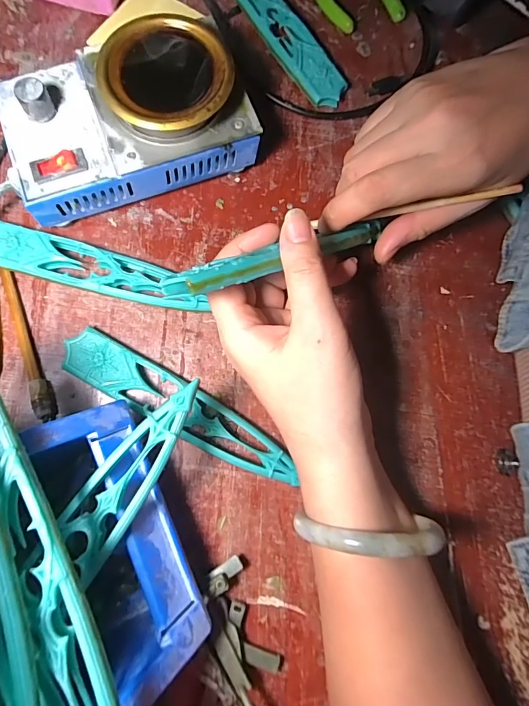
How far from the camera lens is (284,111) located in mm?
295

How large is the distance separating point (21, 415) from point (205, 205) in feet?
0.597

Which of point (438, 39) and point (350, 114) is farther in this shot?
point (438, 39)

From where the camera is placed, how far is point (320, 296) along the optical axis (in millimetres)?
199

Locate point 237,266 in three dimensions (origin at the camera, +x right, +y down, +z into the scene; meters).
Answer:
(-0.015, -0.043, 0.195)

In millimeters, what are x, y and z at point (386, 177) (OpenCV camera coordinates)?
(59, -90, 208)

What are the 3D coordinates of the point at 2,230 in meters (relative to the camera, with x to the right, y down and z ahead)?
(-0.170, -0.080, 0.241)

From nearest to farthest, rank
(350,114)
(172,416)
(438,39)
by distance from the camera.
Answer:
1. (172,416)
2. (350,114)
3. (438,39)

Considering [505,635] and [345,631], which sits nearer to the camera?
[345,631]

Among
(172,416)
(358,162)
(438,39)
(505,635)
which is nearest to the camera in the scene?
(172,416)

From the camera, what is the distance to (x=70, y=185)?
0.224 meters

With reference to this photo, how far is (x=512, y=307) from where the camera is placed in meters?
0.256

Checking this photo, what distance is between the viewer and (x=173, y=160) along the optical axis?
23.6cm

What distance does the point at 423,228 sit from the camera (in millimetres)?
250

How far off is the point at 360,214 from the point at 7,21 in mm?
313

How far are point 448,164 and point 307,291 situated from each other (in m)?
0.095

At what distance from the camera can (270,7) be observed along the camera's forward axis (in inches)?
11.46

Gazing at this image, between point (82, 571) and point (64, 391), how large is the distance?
10.6cm

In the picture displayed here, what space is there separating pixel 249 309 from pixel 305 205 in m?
0.113

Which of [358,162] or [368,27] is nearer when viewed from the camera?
[358,162]

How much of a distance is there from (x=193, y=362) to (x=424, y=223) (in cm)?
16.3

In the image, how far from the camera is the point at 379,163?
8.75 inches

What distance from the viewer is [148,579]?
0.671 ft
